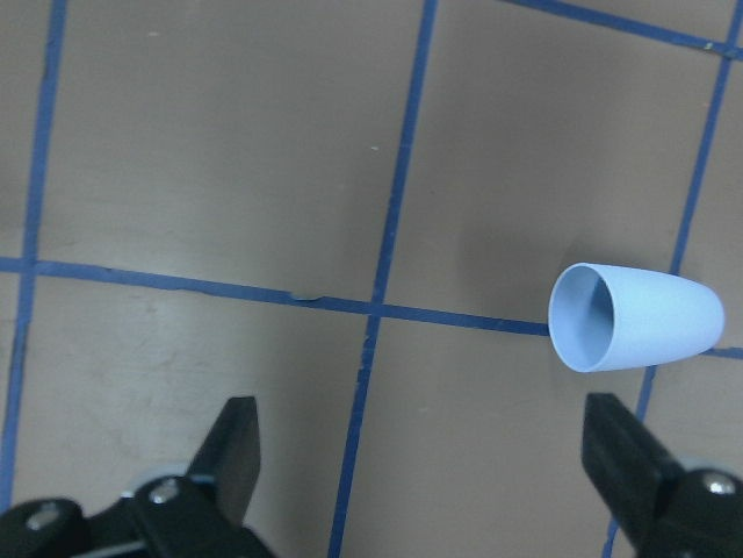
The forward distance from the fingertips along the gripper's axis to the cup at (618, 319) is 19.0 cm.
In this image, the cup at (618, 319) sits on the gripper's right.
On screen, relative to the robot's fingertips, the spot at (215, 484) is lower.
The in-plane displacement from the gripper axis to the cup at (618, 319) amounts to 13.6 cm right and 2.7 cm down.
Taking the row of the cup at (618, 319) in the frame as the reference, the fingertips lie below it.
